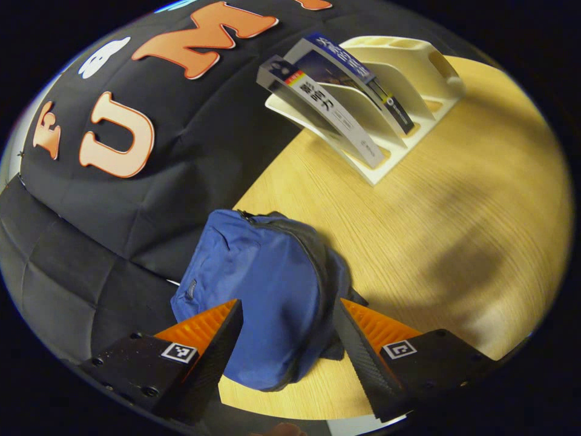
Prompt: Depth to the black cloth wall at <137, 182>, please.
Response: 19.5 inches

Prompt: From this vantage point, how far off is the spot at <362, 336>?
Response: 3.2 inches

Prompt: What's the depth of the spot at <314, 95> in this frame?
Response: 7.2 inches

